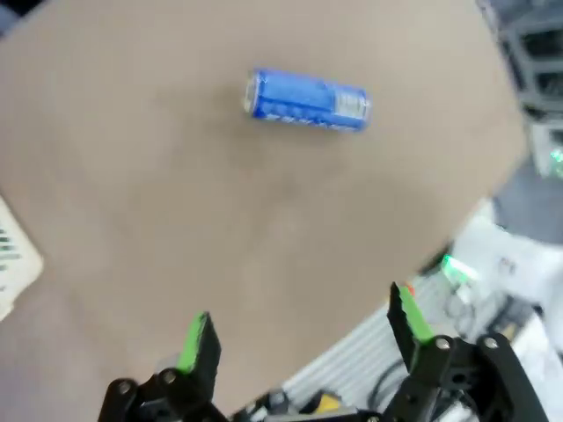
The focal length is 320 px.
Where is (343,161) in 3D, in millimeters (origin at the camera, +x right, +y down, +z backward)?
(78, -69, -395)

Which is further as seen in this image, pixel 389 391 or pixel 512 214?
pixel 512 214

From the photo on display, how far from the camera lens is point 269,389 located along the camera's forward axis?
1.409ft

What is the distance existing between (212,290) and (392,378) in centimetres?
57.7

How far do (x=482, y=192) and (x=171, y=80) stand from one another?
522 millimetres

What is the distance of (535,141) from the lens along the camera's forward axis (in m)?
1.834

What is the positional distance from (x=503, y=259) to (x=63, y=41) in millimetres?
776

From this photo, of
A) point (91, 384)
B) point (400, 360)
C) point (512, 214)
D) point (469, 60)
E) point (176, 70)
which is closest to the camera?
point (176, 70)

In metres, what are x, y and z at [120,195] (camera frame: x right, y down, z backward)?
(-0.177, -0.022, -0.318)

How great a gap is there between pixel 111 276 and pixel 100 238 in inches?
1.83

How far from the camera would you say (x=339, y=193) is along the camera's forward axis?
40.2 cm

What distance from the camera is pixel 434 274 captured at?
636mm

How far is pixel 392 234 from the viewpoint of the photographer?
1.448 ft

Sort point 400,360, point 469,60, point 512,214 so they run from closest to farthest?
point 469,60 < point 400,360 < point 512,214

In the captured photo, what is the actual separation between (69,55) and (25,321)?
329mm

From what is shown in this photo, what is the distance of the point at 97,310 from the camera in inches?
13.04

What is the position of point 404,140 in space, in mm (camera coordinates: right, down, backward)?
(172, -106, -418)

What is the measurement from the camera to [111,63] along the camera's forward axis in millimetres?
286

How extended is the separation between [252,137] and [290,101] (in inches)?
2.64

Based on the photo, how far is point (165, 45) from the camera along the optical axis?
30.1cm

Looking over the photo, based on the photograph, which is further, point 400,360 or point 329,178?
point 400,360

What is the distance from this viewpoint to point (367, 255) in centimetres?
43.4

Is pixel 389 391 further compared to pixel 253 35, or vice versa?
pixel 389 391
